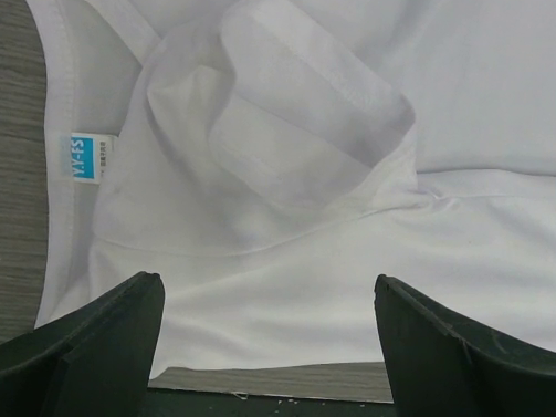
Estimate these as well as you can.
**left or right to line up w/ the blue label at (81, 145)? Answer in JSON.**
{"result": "left"}

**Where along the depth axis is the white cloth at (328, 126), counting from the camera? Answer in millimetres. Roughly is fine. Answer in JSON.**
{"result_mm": 229}

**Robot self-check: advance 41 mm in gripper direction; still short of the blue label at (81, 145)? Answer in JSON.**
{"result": true}

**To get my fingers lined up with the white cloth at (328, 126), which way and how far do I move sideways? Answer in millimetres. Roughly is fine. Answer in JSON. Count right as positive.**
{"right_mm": 31}

